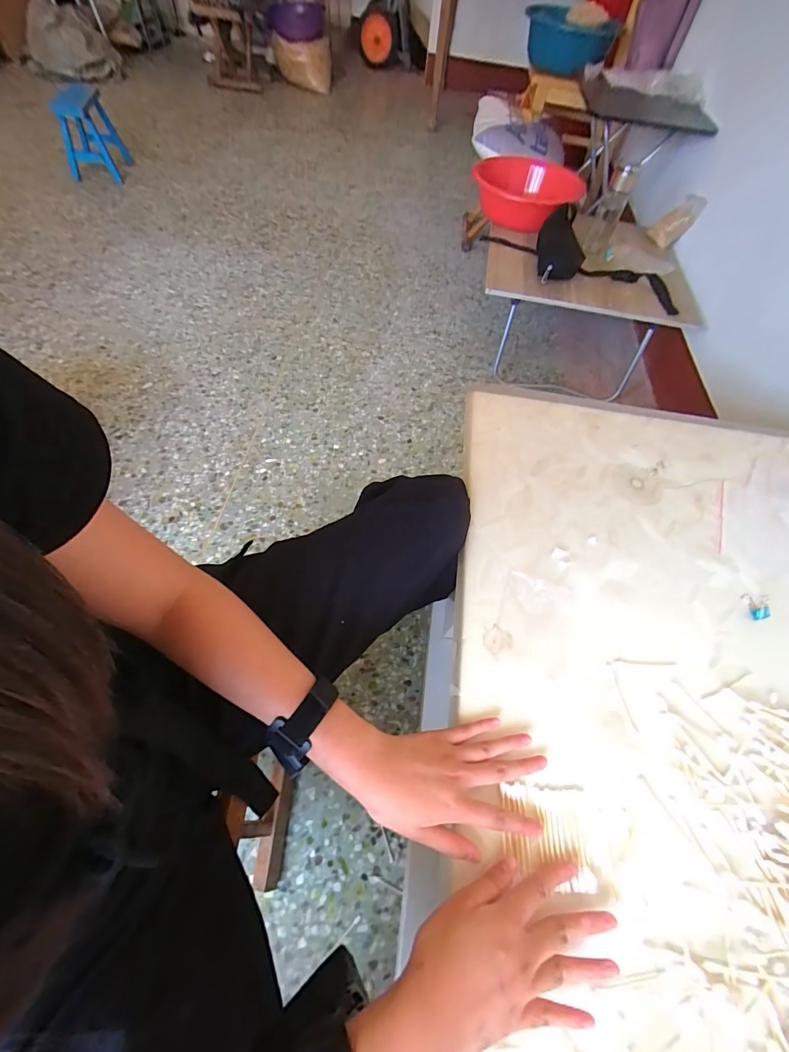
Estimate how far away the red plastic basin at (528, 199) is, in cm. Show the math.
Endpoints: (478, 191), (585, 191)
True size ≈ 38.1 cm
Apparent size = 585 − 478 = 107 px
Focal length ≈ 400 px
Depth = focal length × true size ÷ apparent size = 400 × 38.1 ÷ 107 = 142.4 cm
